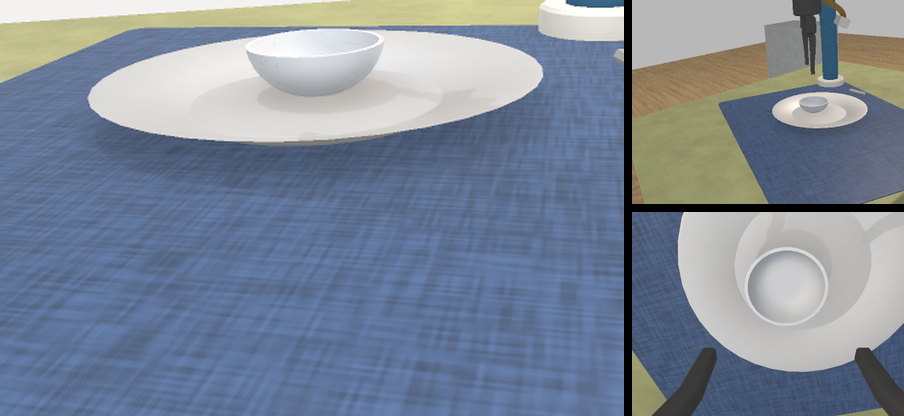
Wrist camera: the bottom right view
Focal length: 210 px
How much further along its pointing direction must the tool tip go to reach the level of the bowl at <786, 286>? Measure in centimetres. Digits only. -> 11.3
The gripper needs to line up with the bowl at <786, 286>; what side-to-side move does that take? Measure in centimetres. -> 0.6 right
